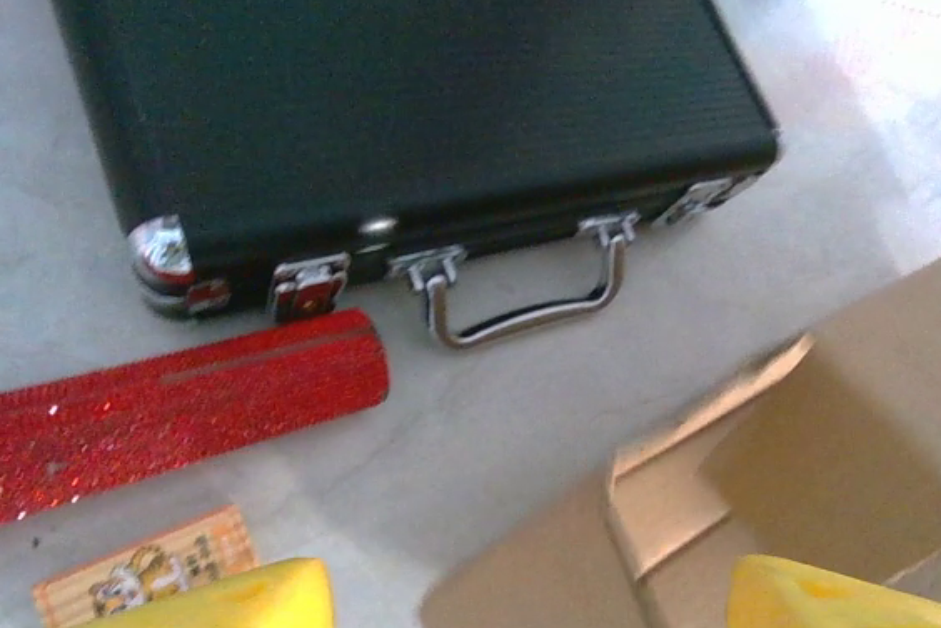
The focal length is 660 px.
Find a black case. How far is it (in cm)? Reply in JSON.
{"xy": [384, 102], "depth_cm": 23.9}
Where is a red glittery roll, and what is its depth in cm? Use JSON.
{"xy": [97, 431], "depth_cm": 19.5}
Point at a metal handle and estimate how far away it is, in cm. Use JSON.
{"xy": [431, 269], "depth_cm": 26.5}
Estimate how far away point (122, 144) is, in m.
0.20
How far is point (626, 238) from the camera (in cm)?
31.1
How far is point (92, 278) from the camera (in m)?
0.24
